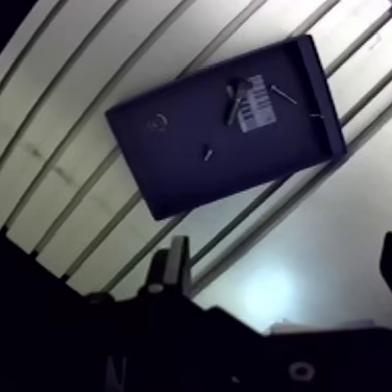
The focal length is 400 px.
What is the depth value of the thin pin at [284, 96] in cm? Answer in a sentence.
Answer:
It's about 38 cm away.
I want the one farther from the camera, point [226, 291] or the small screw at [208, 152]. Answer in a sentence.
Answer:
Point [226, 291] is deeper.
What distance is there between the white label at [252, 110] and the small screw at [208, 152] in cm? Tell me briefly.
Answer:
Roughly 6 cm.
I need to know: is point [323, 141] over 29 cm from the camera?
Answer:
Yep.
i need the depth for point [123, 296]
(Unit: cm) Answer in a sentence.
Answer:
The depth is 50 cm.
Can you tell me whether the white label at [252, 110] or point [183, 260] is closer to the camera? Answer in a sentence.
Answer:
The nearer one is point [183, 260].
